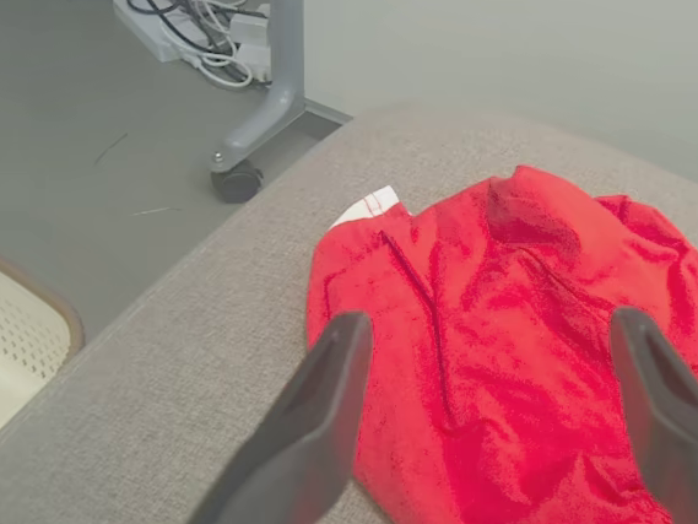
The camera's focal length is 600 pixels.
Q: Measure how far the red garment located at <524, 393> and pixel <232, 409> are from each other. Give it in cm. No need to be exact.
A: About 12 centimetres
Q: How much distance separates the camera from pixel <231, 368> (cm)? No need to be exact.
A: About 29 centimetres
Q: Is pixel <191, 210> in front of pixel <232, 409>, as seen from the camera? Write 1 for yes and 0 for no.
A: 0
